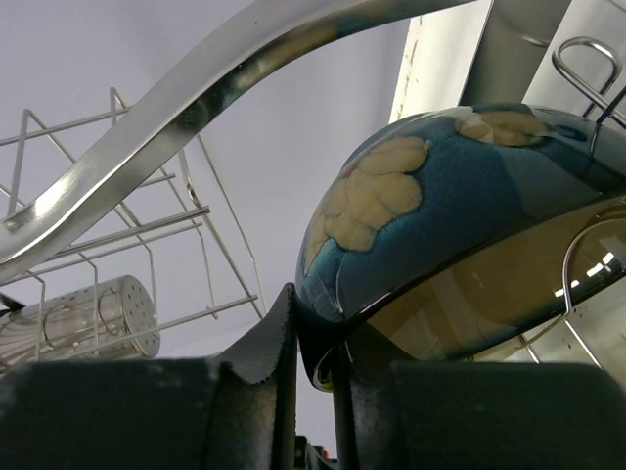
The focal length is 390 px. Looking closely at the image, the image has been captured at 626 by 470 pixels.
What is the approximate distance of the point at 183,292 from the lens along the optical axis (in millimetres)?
590

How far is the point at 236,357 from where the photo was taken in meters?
0.084

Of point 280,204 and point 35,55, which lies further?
point 280,204

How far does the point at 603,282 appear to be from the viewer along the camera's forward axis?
15.9 centimetres

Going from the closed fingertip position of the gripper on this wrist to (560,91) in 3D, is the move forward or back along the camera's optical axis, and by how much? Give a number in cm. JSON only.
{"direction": "forward", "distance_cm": 3.7}

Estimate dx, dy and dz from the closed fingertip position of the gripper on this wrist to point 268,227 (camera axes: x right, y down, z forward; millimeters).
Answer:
(-68, -36, 363)

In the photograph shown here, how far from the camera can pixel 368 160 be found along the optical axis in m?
0.111

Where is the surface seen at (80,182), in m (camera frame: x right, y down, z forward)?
(-0.070, -0.017, 0.111)

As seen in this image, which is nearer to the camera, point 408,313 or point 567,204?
point 567,204

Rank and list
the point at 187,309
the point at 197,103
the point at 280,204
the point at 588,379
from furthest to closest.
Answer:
the point at 187,309 > the point at 280,204 > the point at 197,103 > the point at 588,379

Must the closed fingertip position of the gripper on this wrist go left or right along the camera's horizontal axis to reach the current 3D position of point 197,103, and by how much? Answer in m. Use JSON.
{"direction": "left", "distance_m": 0.031}

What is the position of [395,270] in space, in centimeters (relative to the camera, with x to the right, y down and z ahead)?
(1.7, 0.7, 9.0)

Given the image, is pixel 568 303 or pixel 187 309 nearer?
pixel 568 303

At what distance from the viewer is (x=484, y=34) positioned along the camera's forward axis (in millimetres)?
223

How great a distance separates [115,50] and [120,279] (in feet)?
0.536

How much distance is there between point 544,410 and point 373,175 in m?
0.081

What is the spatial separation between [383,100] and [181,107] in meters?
0.309

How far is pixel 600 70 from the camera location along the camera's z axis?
162 mm

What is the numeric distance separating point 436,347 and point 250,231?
362 millimetres

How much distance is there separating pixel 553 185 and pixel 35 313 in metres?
0.333

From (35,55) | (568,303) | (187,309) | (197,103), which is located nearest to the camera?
(197,103)

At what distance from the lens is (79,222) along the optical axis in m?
0.114

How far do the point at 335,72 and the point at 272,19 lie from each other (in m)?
0.253

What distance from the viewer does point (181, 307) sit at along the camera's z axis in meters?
0.637

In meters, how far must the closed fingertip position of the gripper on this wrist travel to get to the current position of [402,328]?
0.054

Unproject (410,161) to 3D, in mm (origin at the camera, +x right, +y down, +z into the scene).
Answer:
(23, -21, 99)

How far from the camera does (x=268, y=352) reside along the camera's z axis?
3.45 inches
